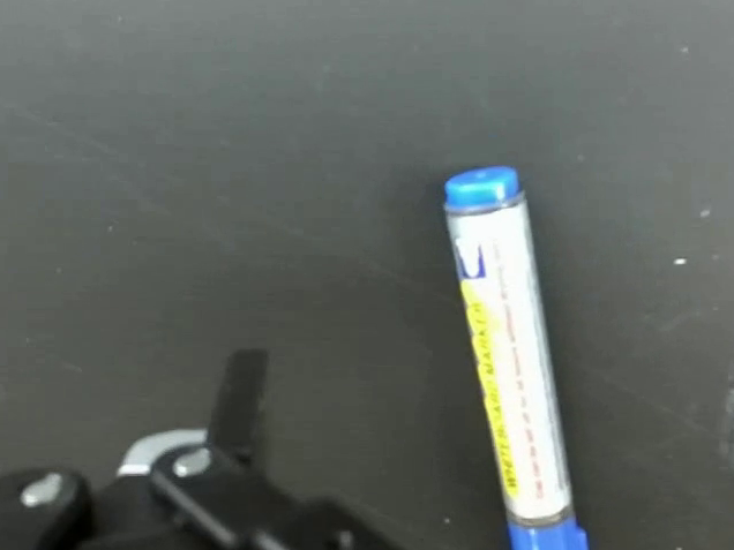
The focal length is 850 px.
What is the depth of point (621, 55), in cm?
19.8
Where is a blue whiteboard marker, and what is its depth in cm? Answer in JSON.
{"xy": [512, 363], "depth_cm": 20.7}
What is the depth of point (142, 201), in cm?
21.9
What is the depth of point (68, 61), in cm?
20.9
